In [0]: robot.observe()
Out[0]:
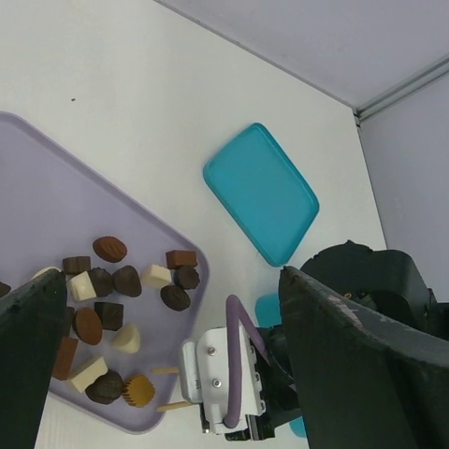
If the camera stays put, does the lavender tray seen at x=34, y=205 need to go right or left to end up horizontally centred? Right
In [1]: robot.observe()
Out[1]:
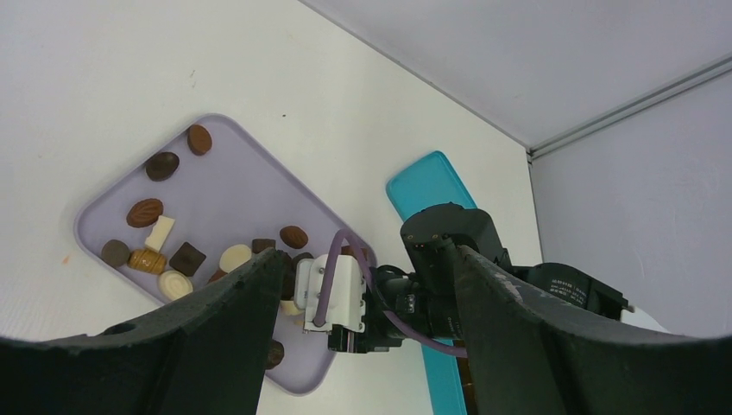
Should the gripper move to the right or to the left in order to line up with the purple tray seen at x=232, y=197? Left
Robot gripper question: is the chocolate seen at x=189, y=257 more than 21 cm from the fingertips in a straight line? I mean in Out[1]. Yes
